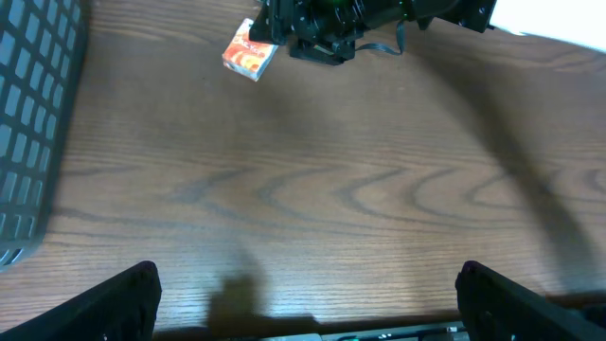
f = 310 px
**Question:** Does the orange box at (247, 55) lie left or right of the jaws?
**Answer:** Left.

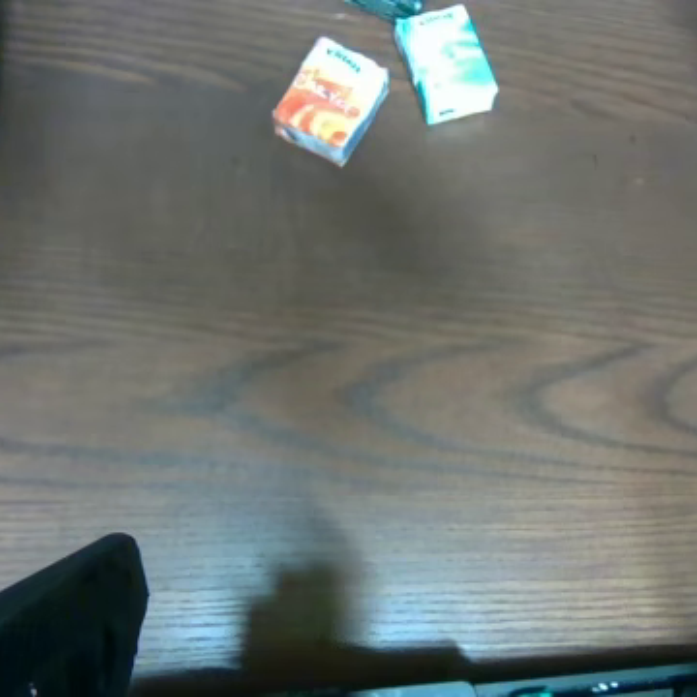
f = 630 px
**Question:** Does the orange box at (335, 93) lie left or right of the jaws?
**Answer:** Left.

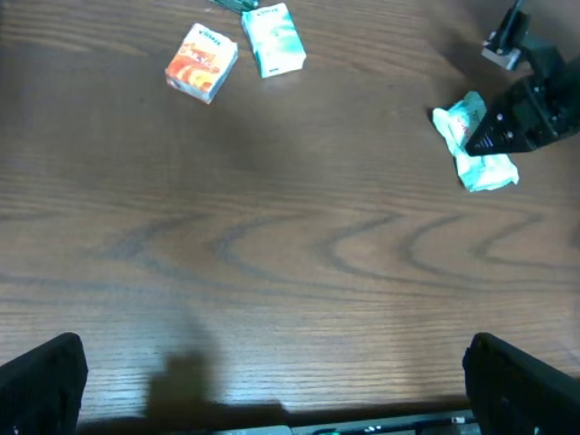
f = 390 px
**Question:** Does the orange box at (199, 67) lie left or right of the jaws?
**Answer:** Left.

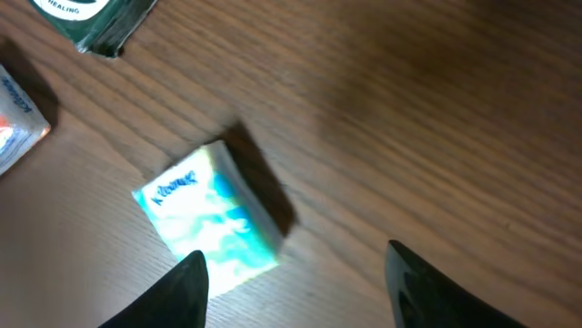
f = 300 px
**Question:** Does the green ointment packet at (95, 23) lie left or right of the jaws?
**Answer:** Left.

